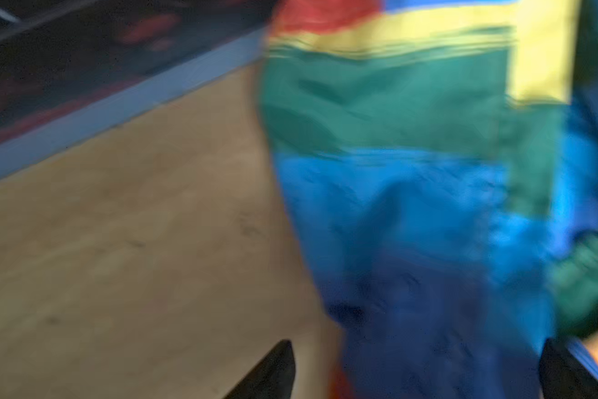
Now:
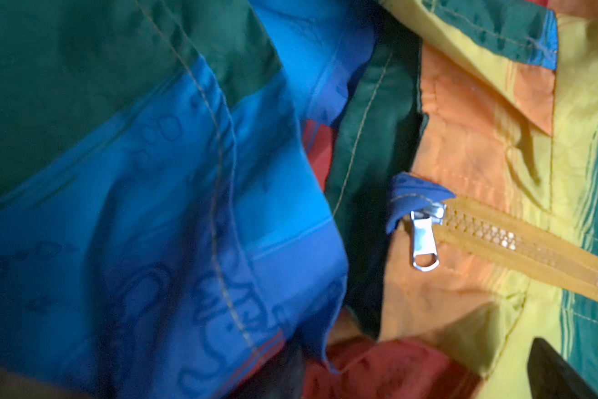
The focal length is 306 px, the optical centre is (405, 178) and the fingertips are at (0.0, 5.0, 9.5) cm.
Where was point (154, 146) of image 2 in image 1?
[436, 185]
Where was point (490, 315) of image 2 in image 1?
out of view
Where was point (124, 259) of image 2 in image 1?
[400, 256]
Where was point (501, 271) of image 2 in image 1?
out of view
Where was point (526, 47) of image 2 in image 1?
out of view
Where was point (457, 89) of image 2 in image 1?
out of view
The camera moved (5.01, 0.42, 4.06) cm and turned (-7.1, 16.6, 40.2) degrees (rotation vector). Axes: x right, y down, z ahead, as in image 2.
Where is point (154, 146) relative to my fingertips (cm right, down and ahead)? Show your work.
Same point in image 1: (436, 185)
Lens distortion: small
Corrected for the turn = (436, 185) rotated by (7.1, -16.6, -40.2) degrees = (338, 158)
Shift in x = 338 - 154 = 184 px
Pixels from centre = 338 - 405 = -67 px
Depth = (focal length * move right - pixels from centre * move ahead) / shift = (306 * 5.01 - (-67) * 4.06) / 184 = (1533.06 - (-272.02)) / 184 = 1805.08 / 184 = 9.8 cm
Right of the camera = (x - centre x) * depth / focal length = (154 - 405) * 9.8 / 306 = -8.0 cm
Down from the camera = (y - centre y) * depth / focal length = (146 - 178) * 9.8 / 306 = -1.0 cm
From the fingertips = (right, down, depth) - fingertips = (-8.0, -1.0, 9.8) - (0.0, 5.0, 9.5) = (-8.0, -6.0, 0.3) cm
Between the fingers? no
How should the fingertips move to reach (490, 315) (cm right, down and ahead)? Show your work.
Same point in image 1: out of view, so can't triangulate
Depth by eye ≈ 10.2 cm
Right of the camera ≈ 2.9 cm
Down from the camera ≈ 4.3 cm
From the fingertips = (right, down, depth) - fingertips = (2.9, 4.3, 10.2) - (0.0, 5.0, 9.5) = (2.9, -0.7, 0.7) cm
Between the fingers? maybe
